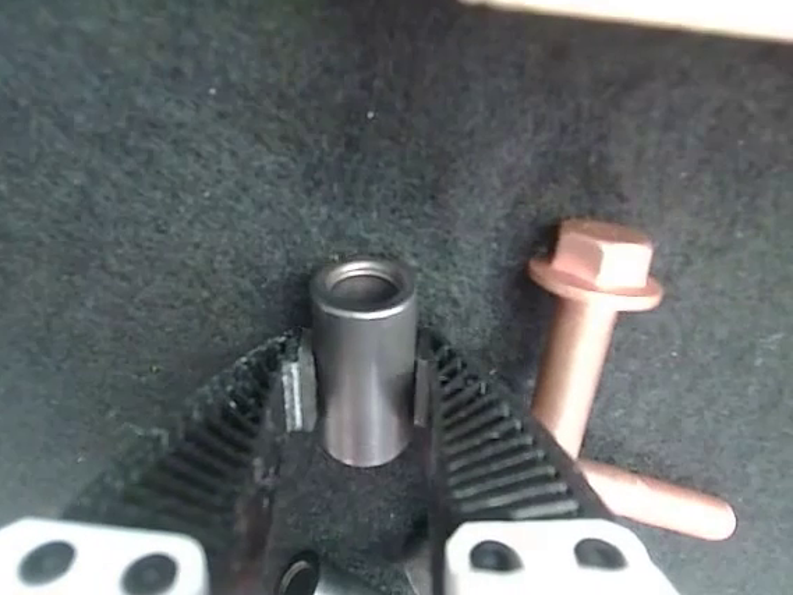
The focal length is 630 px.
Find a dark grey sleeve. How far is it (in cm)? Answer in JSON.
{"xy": [361, 351], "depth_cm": 10.7}
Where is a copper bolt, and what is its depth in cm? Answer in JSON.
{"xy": [587, 330], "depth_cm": 10.8}
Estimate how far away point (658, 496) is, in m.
0.133
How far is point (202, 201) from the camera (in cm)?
11.2
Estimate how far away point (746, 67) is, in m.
0.097
